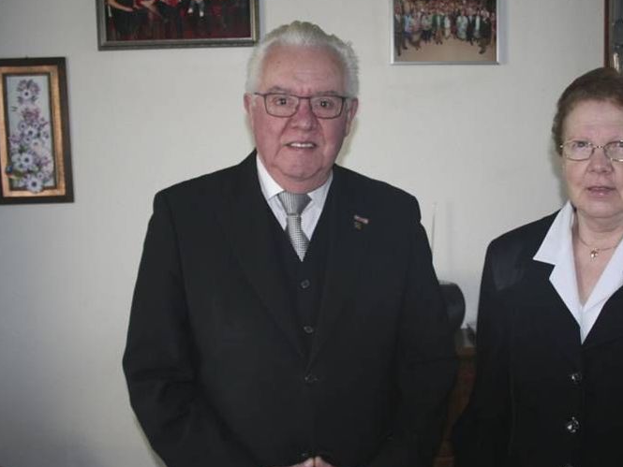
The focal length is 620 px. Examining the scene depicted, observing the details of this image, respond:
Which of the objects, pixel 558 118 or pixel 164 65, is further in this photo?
pixel 164 65

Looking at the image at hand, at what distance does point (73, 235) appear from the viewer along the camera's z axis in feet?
8.19

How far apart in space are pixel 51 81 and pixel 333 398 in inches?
69.8

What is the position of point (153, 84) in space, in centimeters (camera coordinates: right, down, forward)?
(-60, -57, 243)

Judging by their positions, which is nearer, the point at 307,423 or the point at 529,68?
the point at 307,423

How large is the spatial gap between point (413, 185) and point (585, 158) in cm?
121

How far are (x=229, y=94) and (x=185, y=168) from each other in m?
0.34

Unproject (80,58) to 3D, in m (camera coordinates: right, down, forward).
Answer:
(-0.87, -0.66, 2.42)

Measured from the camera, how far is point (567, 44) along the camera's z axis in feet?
7.78

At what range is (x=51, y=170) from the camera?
8.07 feet

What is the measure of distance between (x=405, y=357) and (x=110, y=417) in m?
1.59

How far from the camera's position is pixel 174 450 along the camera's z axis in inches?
50.8

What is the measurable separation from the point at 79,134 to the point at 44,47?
343 millimetres

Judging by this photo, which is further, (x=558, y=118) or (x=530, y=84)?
(x=530, y=84)

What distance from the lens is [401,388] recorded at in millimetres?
1414

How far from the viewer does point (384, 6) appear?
7.77 feet

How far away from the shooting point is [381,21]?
238 cm

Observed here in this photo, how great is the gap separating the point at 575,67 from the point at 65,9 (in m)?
1.98

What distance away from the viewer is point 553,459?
1.28 meters

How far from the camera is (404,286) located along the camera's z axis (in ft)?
4.56

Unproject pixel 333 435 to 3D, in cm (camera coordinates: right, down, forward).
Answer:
(5, 43, 131)
